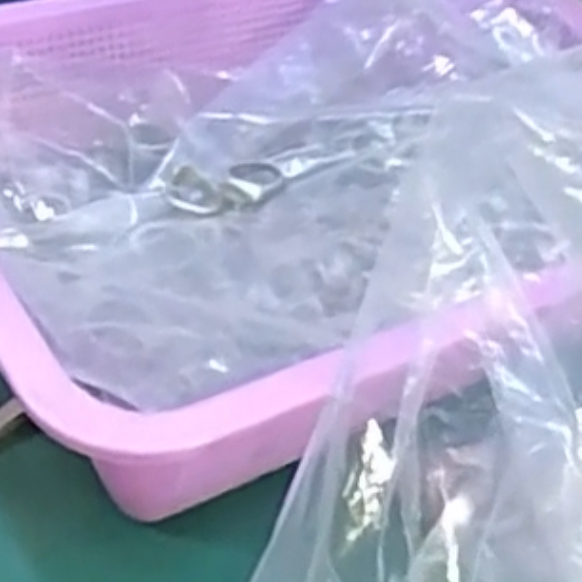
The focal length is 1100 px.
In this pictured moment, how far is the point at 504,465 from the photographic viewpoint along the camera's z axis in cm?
30.4

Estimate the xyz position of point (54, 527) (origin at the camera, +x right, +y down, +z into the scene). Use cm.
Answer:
(-7.4, 7.3, 35.2)

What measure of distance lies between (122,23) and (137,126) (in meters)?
0.04

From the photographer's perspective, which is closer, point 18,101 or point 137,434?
point 137,434

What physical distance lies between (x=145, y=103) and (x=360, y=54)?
94 mm

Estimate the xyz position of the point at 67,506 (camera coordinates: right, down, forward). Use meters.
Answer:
(-0.071, 0.068, 0.357)

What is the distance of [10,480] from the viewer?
36.2 centimetres

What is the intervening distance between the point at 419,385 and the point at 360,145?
164mm

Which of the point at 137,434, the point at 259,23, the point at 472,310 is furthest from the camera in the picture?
the point at 259,23

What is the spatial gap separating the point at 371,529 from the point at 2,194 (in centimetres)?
18.2

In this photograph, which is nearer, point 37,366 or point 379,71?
point 37,366

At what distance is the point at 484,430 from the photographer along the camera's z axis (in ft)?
0.99

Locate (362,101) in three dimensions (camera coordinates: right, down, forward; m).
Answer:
(0.029, -0.078, 0.447)

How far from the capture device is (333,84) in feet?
1.51

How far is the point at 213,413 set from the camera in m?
0.28

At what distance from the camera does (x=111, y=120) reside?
431 millimetres

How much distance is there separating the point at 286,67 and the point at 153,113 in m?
0.06

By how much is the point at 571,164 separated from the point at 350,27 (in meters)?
0.21

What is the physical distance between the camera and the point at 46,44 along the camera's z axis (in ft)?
1.40

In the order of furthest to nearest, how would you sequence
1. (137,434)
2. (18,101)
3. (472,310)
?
(18,101)
(472,310)
(137,434)

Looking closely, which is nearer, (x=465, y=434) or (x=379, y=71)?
(x=465, y=434)

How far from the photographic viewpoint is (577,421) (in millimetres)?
301

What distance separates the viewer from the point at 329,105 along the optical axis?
0.45 meters
